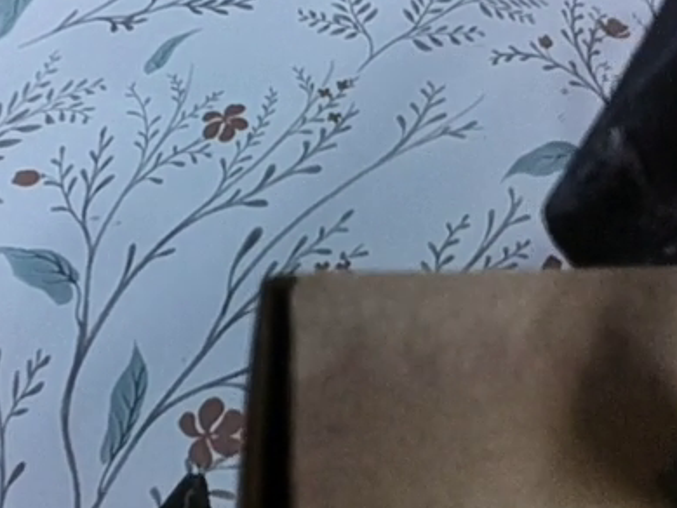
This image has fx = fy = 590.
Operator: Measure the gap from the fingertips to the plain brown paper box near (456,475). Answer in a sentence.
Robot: Distance from the claw tips to the plain brown paper box near (456,475) is estimated at 2.6 in.
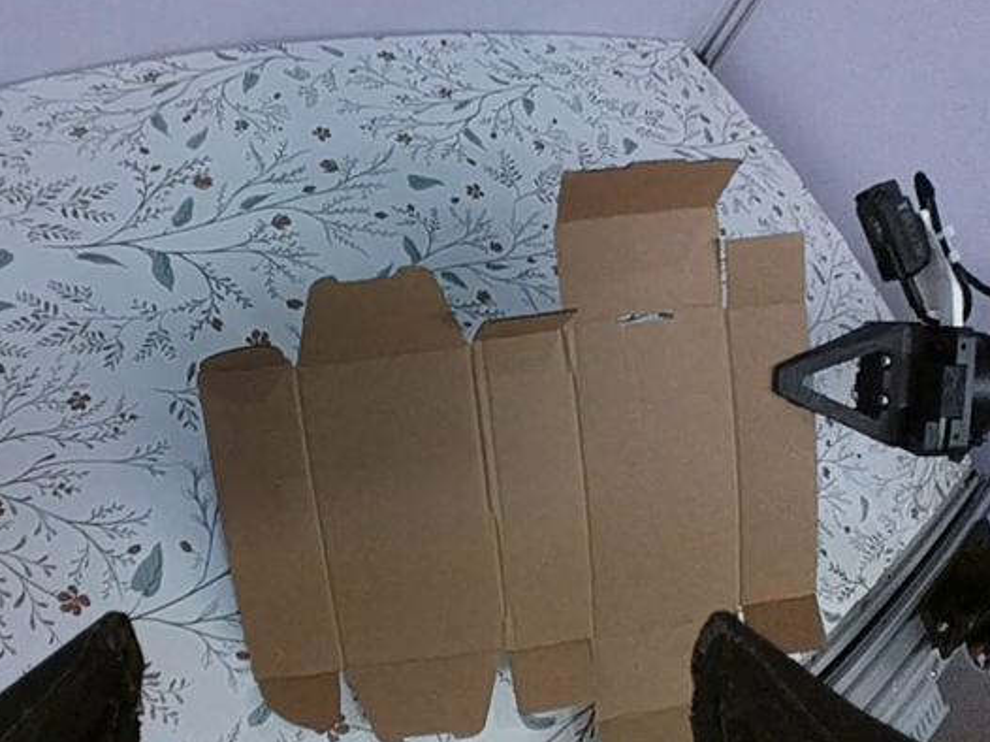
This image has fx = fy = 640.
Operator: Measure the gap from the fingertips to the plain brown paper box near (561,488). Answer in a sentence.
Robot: Distance from the claw tips to the plain brown paper box near (561,488) is estimated at 9.2 in.
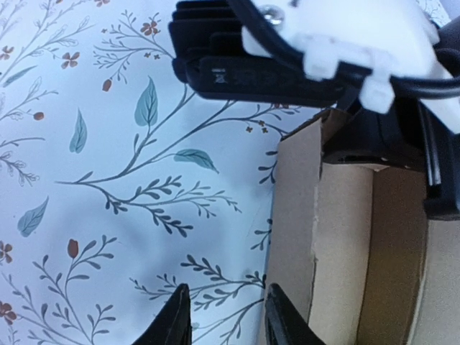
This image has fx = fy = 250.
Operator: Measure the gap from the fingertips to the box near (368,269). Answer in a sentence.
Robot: Distance from the claw tips to the box near (368,269) is estimated at 4.6 in.
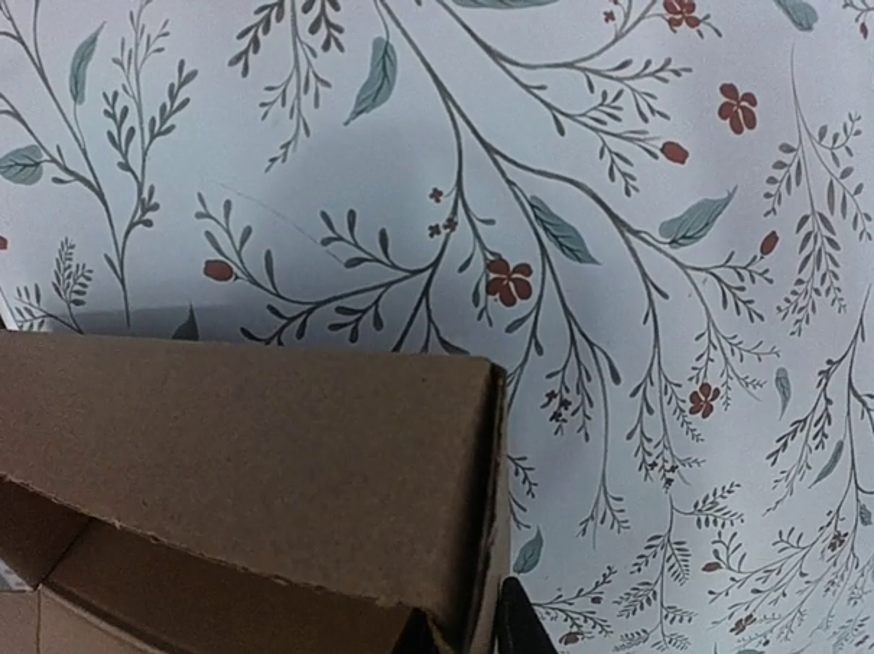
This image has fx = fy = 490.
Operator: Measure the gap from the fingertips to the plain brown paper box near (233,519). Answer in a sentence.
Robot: Distance from the claw tips to the plain brown paper box near (233,519) is estimated at 2.2 in.
